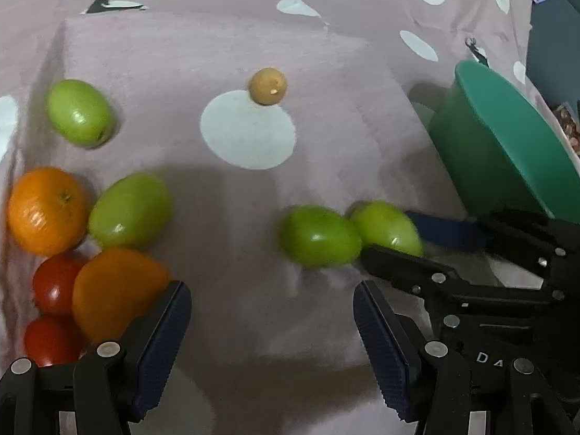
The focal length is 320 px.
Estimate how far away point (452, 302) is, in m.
0.117
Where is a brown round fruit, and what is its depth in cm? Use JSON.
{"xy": [269, 85], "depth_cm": 22.0}
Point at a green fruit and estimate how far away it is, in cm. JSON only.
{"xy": [316, 235], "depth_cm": 16.3}
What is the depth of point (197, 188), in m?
0.186
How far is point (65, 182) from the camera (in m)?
0.127
